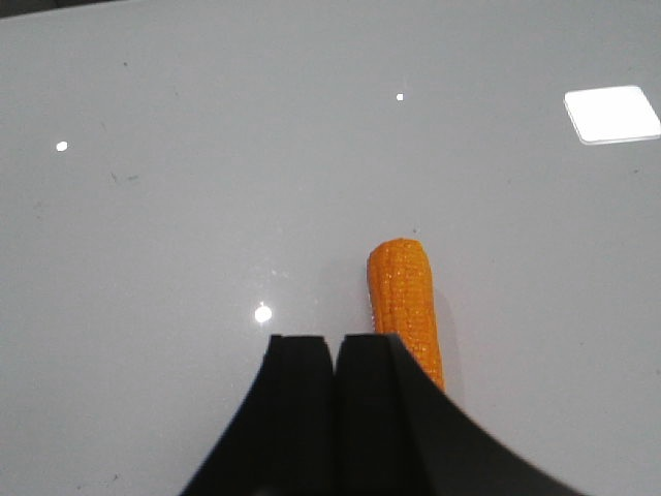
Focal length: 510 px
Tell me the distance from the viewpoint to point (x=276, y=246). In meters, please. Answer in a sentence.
The range from the camera to point (x=276, y=246) is 0.418 meters.
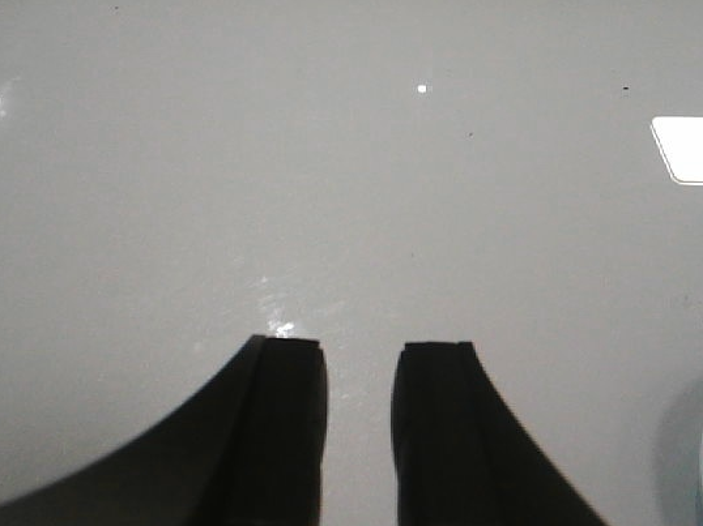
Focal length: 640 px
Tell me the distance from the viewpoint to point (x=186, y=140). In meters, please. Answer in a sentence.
The range from the camera to point (x=186, y=140) is 0.542 meters.
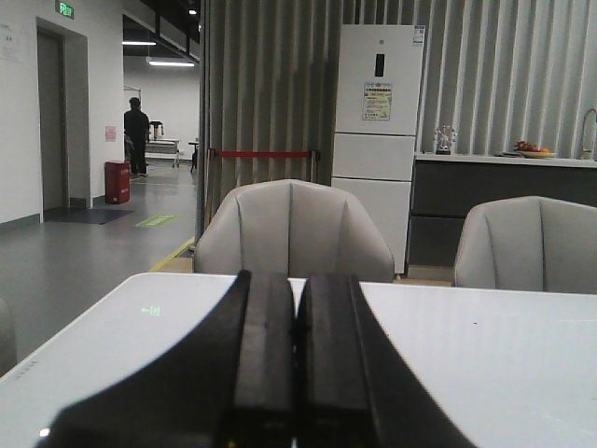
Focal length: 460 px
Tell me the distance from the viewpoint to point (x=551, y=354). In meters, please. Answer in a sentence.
The range from the camera to point (x=551, y=354) is 0.651 meters.
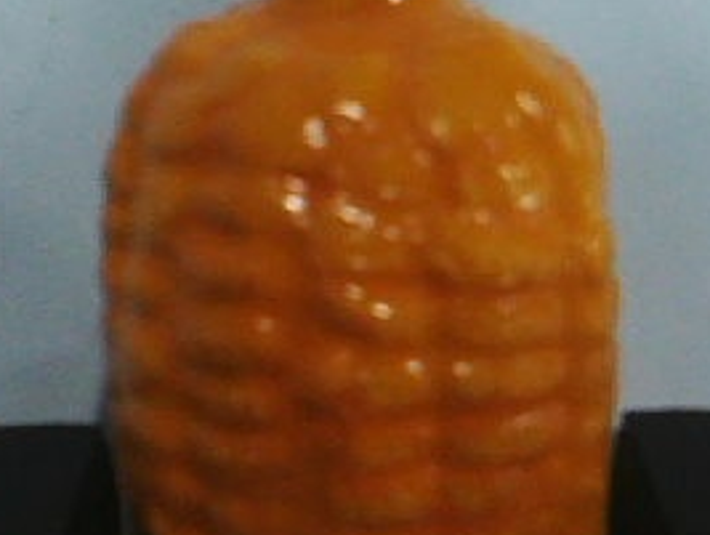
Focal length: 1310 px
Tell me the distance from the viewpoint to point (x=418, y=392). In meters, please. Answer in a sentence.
The range from the camera to point (x=418, y=392) is 0.105 meters.
